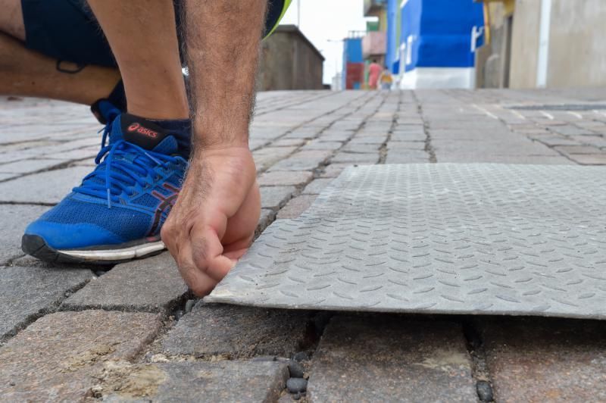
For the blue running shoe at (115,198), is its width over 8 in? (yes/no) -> No
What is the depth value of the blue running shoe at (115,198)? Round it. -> Roughly 40 in
